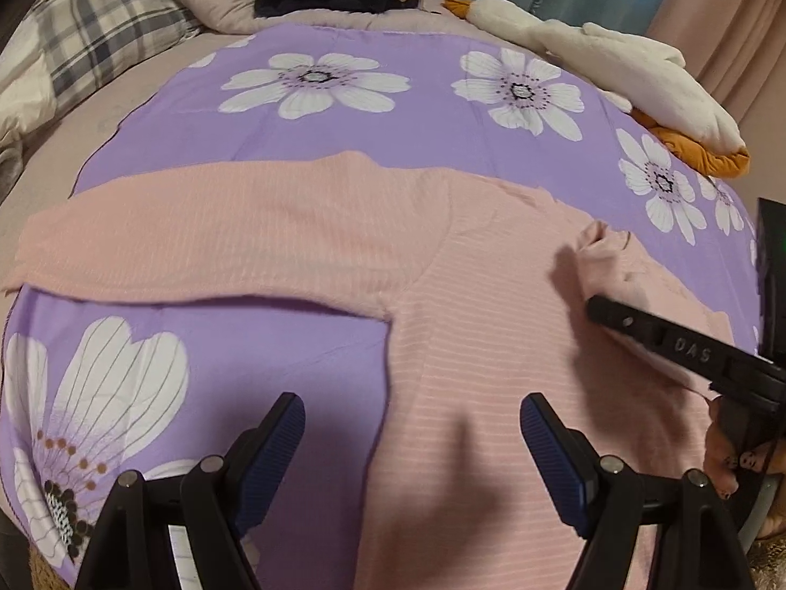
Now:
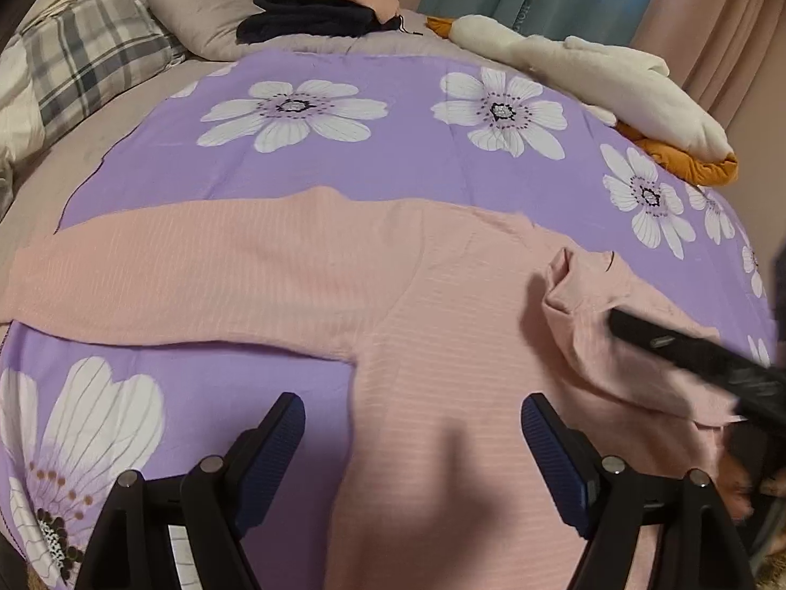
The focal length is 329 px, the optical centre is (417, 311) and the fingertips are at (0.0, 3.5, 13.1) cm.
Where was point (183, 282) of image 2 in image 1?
[210, 240]
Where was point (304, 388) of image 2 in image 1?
[340, 345]
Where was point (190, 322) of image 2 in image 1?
[219, 278]
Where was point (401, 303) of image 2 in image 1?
[433, 265]
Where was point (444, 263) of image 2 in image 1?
[473, 230]
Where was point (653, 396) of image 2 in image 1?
[668, 368]
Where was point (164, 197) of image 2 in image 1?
[186, 160]
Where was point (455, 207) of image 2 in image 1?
[481, 178]
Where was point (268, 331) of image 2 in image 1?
[304, 286]
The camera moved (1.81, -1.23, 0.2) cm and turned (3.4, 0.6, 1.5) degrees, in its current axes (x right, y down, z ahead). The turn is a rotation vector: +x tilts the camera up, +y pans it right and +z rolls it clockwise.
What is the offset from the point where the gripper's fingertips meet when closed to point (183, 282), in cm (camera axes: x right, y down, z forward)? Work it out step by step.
Match in image 1: (210, 240)
Lens distortion: too large to triangulate
Estimated depth: about 17.1 cm
Right of the camera: about -15.0 cm
Down from the camera: about -1.8 cm
From the fingertips = (right, down, depth) - fingertips = (-15.0, -1.8, 17.1) - (0.0, 3.5, 13.1) = (-15.0, -5.3, 4.0) cm
Between the fingers? no
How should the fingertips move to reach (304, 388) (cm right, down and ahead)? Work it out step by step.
Match in image 1: (340, 345)
Lens distortion: too large to triangulate
Estimated depth: about 16.4 cm
Right of the camera: about -6.0 cm
Down from the camera: about 4.1 cm
From the fingertips = (right, down, depth) - fingertips = (-6.0, 4.1, 16.4) - (0.0, 3.5, 13.1) = (-6.0, 0.6, 3.3) cm
Between the fingers? no
